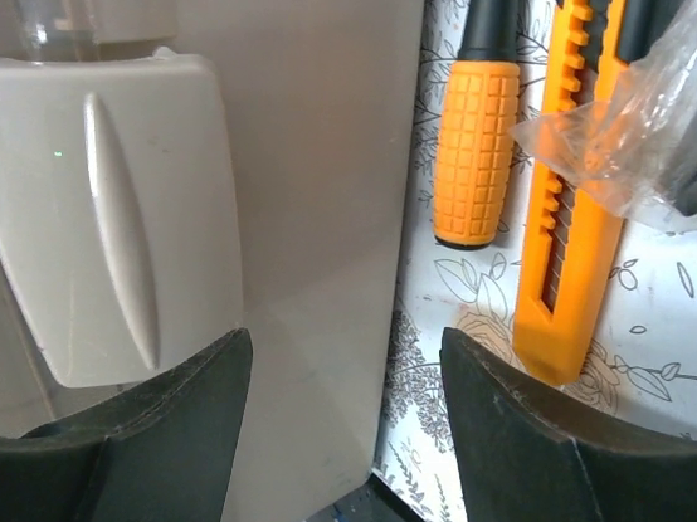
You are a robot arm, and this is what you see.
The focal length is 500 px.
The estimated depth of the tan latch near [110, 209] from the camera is 0.117 m.
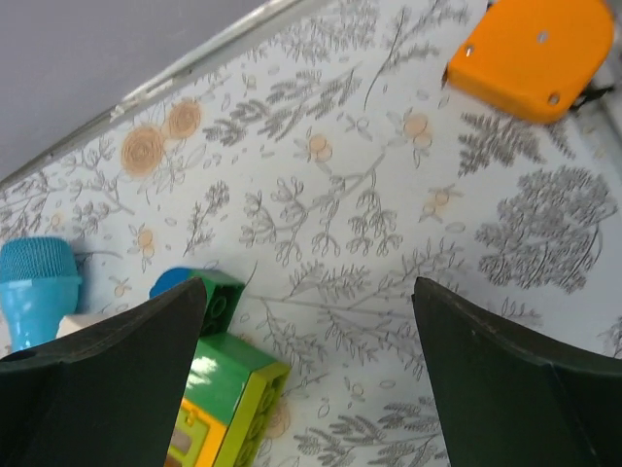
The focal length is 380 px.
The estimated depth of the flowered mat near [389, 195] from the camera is 0.214 m.
